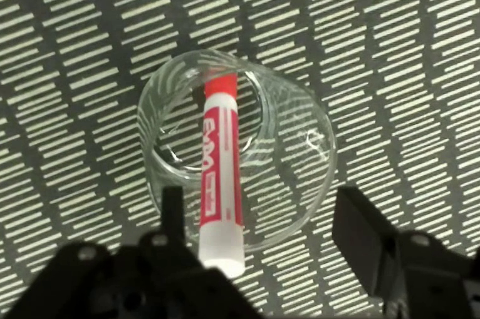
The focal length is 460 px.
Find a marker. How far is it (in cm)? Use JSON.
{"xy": [221, 166], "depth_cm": 20.4}
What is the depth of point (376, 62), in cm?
27.6
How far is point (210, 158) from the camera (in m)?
0.208
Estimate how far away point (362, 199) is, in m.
0.150
